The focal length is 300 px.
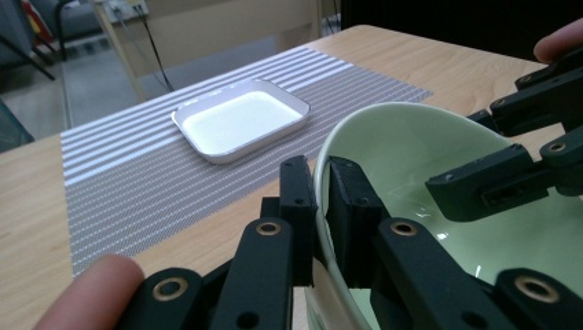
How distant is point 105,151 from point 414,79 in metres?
0.442

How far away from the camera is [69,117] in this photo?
1.919 meters

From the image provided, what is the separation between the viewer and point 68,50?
3.049 metres

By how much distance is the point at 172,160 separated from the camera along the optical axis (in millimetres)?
354

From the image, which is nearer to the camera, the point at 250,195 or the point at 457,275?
the point at 457,275

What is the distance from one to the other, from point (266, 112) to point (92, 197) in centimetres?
22.8

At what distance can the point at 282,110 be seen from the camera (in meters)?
0.411

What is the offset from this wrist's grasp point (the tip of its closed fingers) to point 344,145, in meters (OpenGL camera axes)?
(0.012, 0.016, -0.006)

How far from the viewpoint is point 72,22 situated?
2.771 meters

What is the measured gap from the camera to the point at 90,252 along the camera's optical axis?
263 mm

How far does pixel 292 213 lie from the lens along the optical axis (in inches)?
2.90

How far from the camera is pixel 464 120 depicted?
0.452 ft

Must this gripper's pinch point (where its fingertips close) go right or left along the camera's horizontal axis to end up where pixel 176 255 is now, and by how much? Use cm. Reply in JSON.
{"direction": "left", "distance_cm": 10.7}

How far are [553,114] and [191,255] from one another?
25.7 cm

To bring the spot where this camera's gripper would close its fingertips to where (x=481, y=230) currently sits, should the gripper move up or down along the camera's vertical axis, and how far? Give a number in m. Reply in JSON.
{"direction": "down", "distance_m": 0.026}

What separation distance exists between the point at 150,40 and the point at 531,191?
1.626 m

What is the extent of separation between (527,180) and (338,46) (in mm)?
530

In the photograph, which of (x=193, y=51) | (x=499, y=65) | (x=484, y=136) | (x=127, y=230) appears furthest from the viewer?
(x=193, y=51)

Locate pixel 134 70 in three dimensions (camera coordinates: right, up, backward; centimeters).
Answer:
(-77.7, 46.6, -146.2)

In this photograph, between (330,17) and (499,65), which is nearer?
(499,65)

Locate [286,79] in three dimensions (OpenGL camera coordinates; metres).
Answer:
(-0.008, 0.142, -0.491)

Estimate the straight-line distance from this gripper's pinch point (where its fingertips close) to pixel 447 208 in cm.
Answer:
6.4

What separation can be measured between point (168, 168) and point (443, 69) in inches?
16.57

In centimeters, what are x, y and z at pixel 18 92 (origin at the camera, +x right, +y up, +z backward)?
(-215.4, 57.2, -233.7)

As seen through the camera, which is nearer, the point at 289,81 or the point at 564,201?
the point at 564,201

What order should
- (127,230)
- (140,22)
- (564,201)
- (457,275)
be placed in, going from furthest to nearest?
(140,22) > (127,230) > (564,201) > (457,275)

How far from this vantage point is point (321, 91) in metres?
0.445
